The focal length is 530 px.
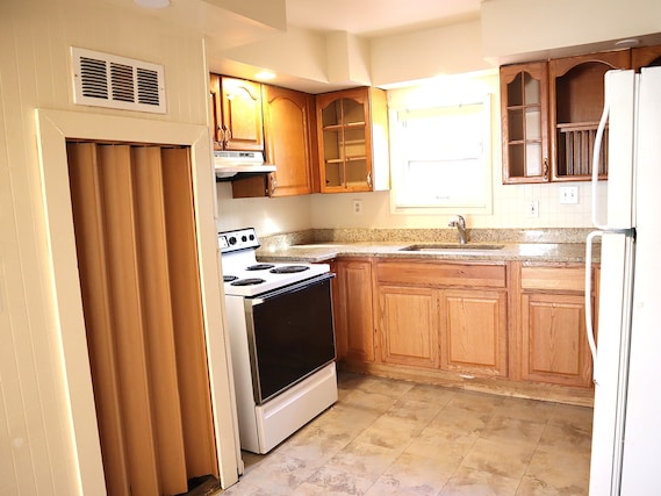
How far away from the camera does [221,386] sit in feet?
8.40

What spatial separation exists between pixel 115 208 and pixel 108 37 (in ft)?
2.12

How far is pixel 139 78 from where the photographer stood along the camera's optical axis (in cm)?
215

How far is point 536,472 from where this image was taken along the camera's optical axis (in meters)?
2.53

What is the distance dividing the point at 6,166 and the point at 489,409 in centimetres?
283

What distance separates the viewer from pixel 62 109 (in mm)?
1885

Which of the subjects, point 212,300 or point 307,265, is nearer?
point 212,300

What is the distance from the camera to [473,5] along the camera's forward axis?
10.9ft

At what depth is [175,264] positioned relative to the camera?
2.44m

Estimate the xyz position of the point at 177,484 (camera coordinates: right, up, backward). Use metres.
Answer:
(-0.69, -1.08, -2.45)

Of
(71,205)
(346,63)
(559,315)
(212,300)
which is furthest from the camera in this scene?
(346,63)

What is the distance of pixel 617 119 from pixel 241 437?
2.37 m

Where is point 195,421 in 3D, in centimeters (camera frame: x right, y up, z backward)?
(-63, -81, -253)

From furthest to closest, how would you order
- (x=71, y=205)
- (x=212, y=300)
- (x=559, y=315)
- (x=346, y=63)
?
(x=346, y=63) → (x=559, y=315) → (x=212, y=300) → (x=71, y=205)

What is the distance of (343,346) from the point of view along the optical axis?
3.97m

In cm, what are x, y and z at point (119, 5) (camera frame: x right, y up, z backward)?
(-79, 91, -203)

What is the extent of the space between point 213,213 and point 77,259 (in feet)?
2.25

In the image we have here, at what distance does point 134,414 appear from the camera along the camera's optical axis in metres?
2.24

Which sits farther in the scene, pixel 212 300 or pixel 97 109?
pixel 212 300

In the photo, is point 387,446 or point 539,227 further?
point 539,227

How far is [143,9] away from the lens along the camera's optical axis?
2087 millimetres

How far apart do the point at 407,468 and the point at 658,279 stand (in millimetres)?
1476

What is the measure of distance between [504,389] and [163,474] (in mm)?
2181
